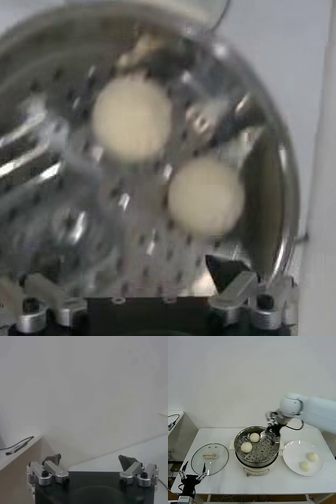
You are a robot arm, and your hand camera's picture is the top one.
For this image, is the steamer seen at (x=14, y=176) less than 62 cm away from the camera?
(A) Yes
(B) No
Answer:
A
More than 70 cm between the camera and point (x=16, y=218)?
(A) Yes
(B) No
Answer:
B
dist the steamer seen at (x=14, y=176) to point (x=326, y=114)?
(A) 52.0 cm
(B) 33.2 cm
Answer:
A
